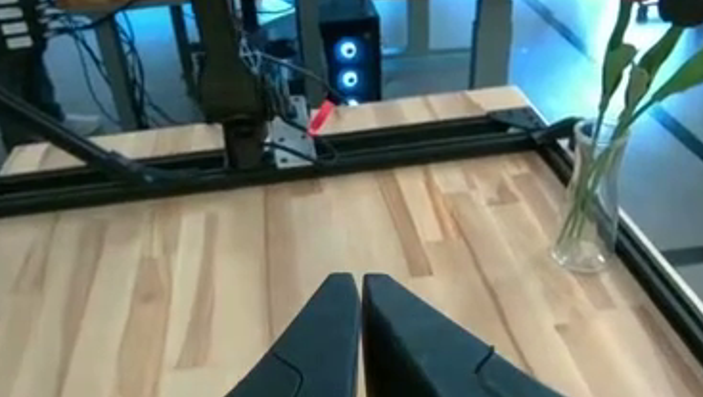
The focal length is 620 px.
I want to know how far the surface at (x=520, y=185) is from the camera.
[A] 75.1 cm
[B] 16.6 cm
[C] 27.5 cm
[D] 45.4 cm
A
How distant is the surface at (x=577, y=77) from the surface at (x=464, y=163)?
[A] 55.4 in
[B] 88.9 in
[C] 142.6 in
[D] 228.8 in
B
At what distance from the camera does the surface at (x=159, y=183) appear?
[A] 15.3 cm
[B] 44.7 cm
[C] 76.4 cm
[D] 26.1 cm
C
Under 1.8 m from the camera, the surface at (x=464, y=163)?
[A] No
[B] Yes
B
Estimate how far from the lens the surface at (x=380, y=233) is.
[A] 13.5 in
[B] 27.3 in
B
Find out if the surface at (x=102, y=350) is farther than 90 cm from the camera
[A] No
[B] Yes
A
